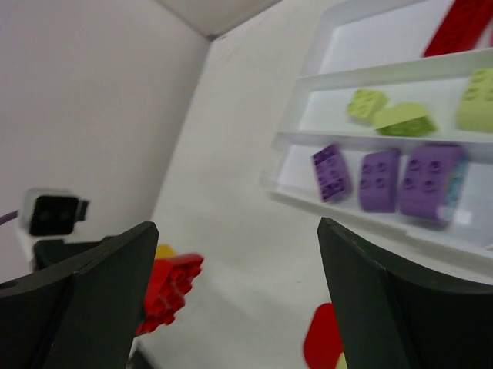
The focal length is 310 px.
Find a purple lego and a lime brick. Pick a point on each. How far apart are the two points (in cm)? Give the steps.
Purple lego: at (379, 165), depth ≈ 28.9 cm
Lime brick: at (408, 119), depth ≈ 27.1 cm
Difference across the image ≈ 4.5 cm
Depth difference = 28.9 - 27.1 = 1.8 cm
Distance = sqrt(difference across the image^2 + depth difference^2) = sqrt(4.5^2 + 1.8^2) = 4.8 cm
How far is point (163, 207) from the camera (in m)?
0.68
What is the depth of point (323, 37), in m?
0.42
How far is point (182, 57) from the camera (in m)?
0.79
